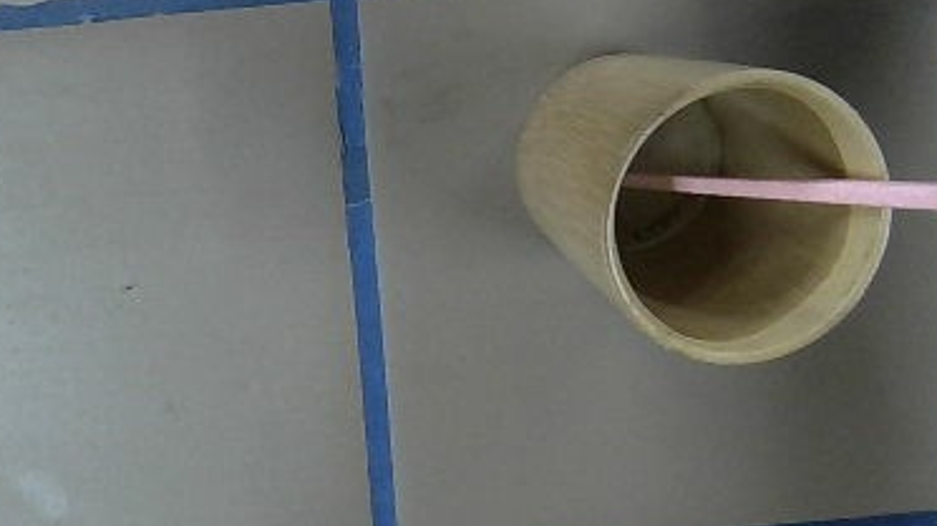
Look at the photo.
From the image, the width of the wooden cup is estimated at 8 centimetres.
